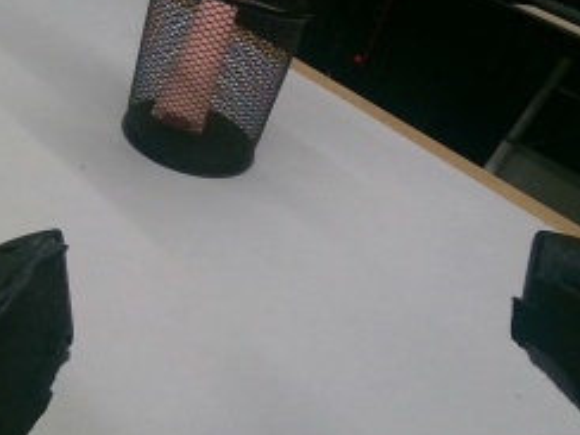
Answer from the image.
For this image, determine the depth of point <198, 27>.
0.252 m.

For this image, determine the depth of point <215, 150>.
0.289 m.

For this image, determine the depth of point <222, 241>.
0.251 m.

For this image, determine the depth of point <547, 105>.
1.604 m.

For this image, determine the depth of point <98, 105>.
0.316 m.

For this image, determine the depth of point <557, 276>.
0.086 m.

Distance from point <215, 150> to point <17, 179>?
0.104 m.

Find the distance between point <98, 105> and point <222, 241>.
0.136 m.

